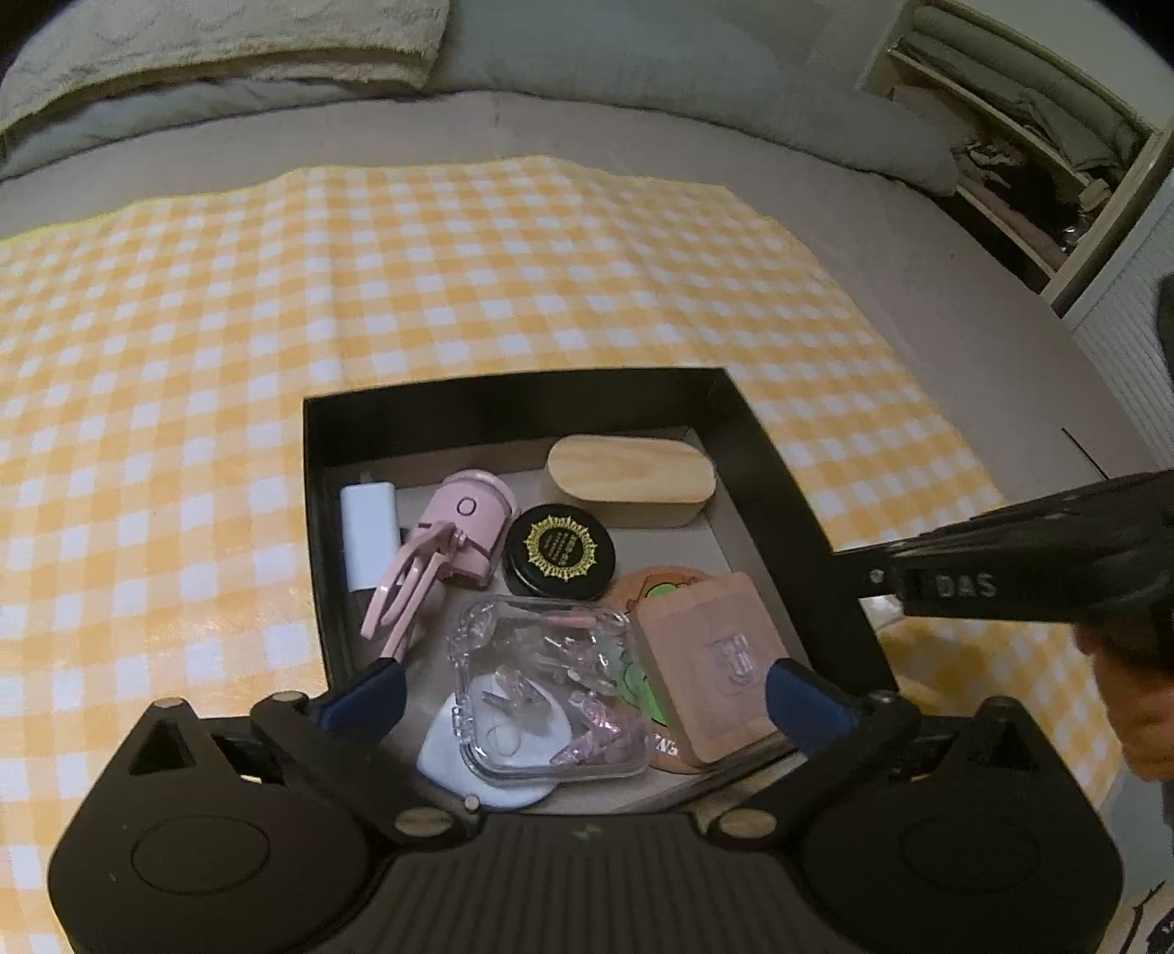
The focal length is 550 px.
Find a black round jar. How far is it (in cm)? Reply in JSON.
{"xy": [561, 547], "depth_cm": 23.6}
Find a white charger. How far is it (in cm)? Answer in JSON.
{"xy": [367, 536], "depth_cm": 19.7}
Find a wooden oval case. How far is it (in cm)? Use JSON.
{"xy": [629, 470], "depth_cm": 26.1}
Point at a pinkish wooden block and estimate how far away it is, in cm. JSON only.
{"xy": [715, 653], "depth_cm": 22.2}
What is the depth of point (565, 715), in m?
0.194
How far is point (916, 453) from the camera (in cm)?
39.0
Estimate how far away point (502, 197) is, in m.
0.427
